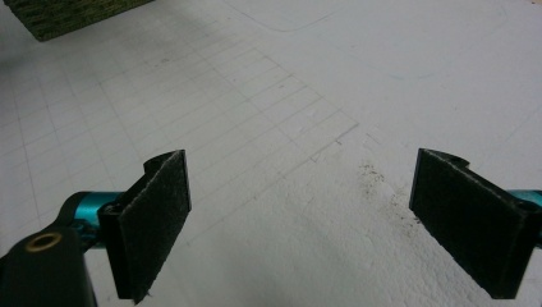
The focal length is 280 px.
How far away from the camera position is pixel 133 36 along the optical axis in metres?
0.314

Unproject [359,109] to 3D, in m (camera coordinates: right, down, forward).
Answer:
(0.069, -0.034, 0.214)

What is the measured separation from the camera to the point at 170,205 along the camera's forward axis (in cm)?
8.5

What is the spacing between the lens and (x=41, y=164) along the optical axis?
208mm

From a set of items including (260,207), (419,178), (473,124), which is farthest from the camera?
(473,124)

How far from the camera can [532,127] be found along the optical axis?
19.0cm

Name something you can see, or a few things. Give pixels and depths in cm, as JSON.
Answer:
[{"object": "basket", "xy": [69, 15], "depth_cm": 32.7}]

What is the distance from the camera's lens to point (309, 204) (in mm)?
169

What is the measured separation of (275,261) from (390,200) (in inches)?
3.05

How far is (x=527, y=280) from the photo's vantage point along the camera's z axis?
0.443 ft

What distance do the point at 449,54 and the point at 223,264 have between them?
10.07 inches

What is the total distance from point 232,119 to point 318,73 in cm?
8.9

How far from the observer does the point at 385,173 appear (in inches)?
7.01

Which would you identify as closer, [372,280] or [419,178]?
[419,178]

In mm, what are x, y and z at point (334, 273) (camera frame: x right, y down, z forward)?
(33, 63, 144)

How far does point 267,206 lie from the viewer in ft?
0.560

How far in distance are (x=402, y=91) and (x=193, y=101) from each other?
0.562ft

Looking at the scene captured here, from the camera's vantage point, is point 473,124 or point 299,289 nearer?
point 299,289
